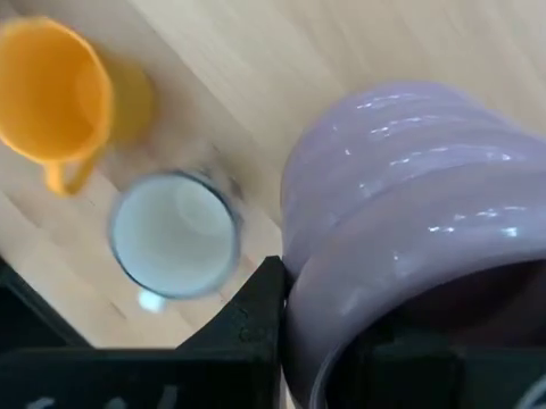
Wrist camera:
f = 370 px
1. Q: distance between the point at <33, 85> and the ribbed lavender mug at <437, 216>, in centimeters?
29.5 centimeters
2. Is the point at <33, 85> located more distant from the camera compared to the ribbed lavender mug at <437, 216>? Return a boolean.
true
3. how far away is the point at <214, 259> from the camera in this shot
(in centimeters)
23.3 centimeters
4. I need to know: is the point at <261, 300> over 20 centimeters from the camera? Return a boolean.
false
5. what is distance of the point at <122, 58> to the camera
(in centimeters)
28.2 centimeters
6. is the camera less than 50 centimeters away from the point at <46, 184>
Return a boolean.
true
